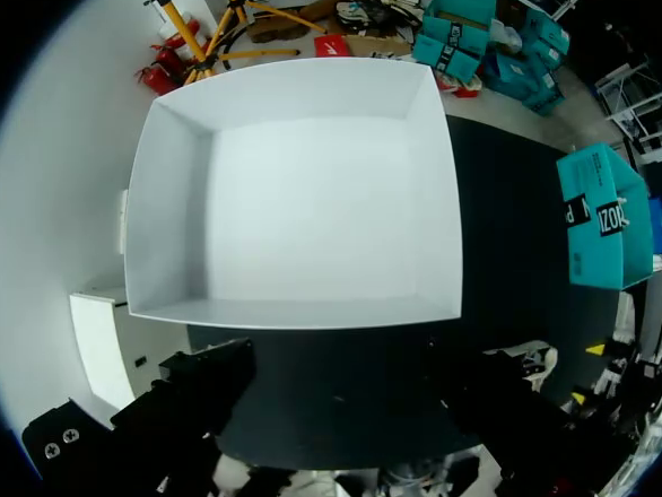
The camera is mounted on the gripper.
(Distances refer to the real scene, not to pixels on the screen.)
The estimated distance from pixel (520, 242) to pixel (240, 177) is 50.1 centimetres.
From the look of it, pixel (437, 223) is 25.2 centimetres from the camera.
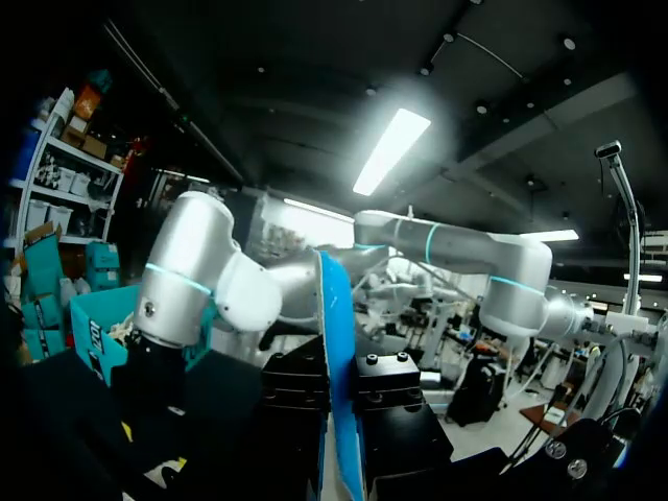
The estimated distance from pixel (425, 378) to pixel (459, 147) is 253.9 centimetres.
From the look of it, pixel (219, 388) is 45.9 centimetres from the camera.
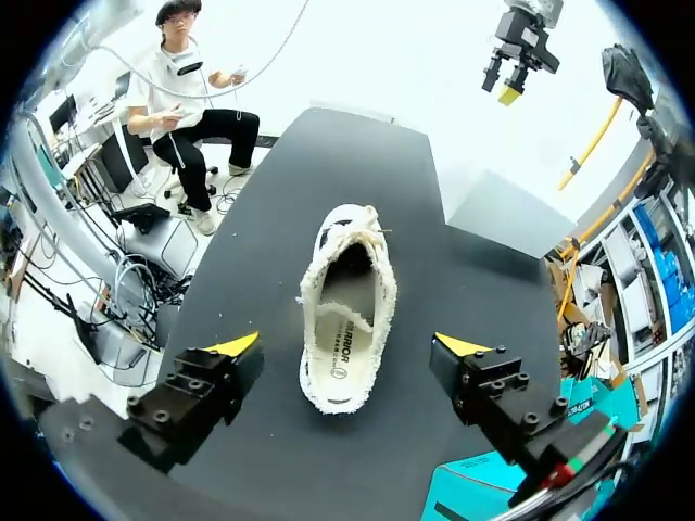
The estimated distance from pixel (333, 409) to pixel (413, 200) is 36.9 centimetres.
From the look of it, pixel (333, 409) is 17.8 centimetres from the camera.
